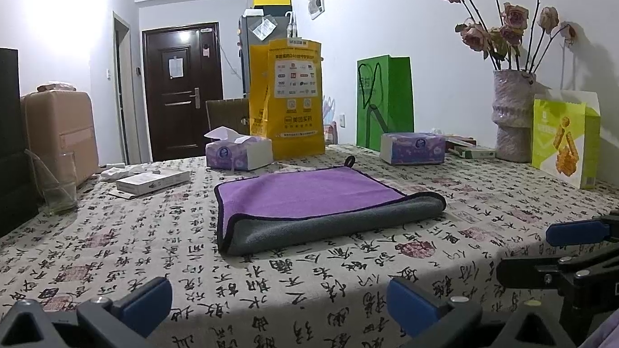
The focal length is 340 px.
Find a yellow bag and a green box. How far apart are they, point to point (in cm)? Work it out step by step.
Yellow bag: at (285, 68), depth ≈ 77.7 cm
Green box: at (383, 78), depth ≈ 84.4 cm
Offset in the image plane ≈ 26.7 cm
Depth offset = 84.4 − 77.7 = 6.7 cm
Straight-line distance = √(offset in the image plane² + depth offset²) = √(26.7² + 6.7²) = 27.5 cm
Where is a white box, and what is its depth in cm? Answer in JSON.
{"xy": [140, 184], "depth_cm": 60.0}
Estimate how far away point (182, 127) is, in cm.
477.9
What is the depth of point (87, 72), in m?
2.507
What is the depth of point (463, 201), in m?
0.467
